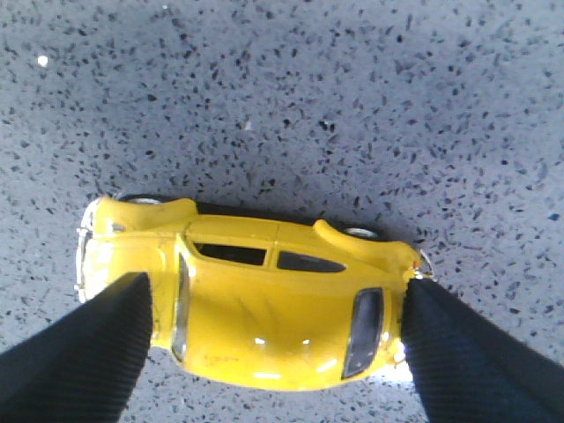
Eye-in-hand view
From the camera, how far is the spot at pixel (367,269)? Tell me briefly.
Somewhere near 116 mm.
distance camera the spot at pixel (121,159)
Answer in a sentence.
I'd say 145 mm.
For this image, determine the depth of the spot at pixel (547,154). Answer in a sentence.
It's about 136 mm away.
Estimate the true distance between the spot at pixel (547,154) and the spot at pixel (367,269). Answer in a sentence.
It's about 70 mm.
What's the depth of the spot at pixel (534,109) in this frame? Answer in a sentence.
It's 133 mm away.
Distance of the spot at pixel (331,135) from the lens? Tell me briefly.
Approximately 139 mm.
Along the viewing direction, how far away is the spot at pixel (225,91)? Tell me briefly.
Somewhere near 138 mm.
